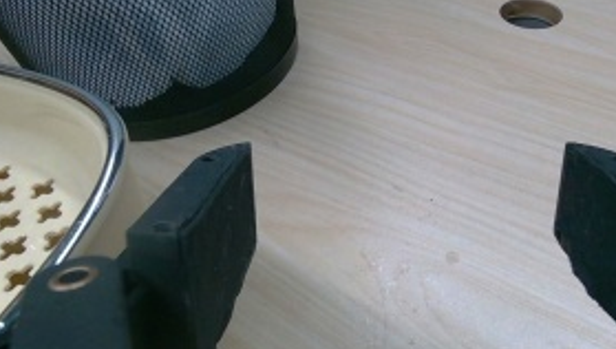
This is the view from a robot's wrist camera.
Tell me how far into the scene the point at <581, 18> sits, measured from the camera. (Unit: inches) 13.8
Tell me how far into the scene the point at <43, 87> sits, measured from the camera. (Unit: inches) 5.9
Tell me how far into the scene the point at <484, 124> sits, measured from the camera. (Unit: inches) 11.3
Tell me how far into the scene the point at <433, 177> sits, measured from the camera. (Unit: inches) 10.5
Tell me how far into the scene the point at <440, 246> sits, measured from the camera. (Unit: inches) 9.3
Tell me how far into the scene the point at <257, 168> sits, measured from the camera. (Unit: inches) 11.5
